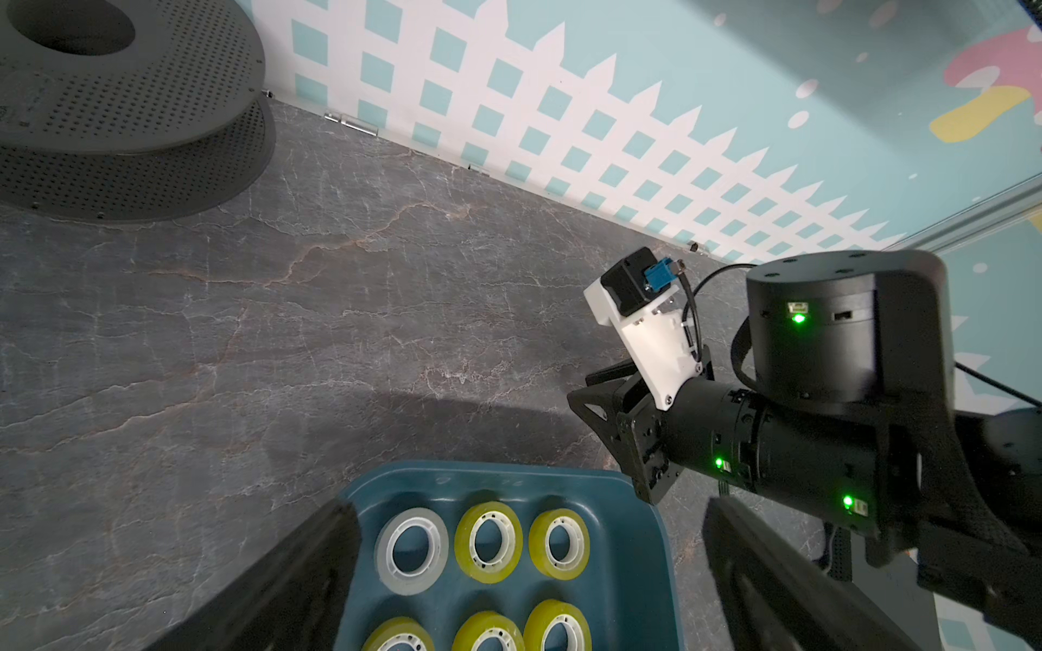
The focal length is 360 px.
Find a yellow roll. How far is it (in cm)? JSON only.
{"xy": [551, 613], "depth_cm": 26.8}
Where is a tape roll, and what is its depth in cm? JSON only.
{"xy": [490, 570], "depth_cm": 26.1}
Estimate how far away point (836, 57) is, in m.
0.37
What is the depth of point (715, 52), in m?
0.36
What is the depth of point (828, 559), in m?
0.44
